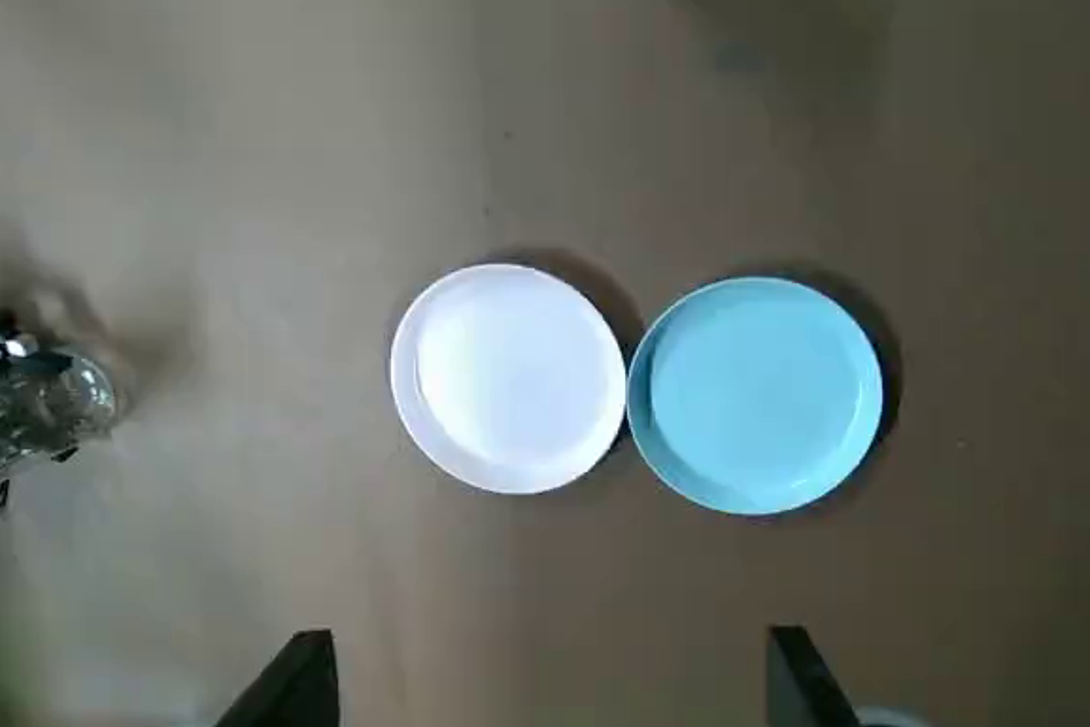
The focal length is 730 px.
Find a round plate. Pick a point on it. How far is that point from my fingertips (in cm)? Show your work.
Where the fingertips would meet: at (557, 633), depth ~ 15.6 cm
Round plate: at (756, 397), depth ~ 54.6 cm
Ahead = object depth - fingertip depth = 54.6 - 15.6 = 39.0 cm
Right of the fingertips ~ 12.7 cm
Down from the fingertips ~ -3.9 cm
Total distance = sqrt(ahead**2 + right**2 + down**2) = sqrt(39.0**2 + 12.7**2 + (-3.9)**2) = 41.2 cm
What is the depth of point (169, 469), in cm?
64.9
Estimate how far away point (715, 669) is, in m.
0.630
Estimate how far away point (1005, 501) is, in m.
0.547
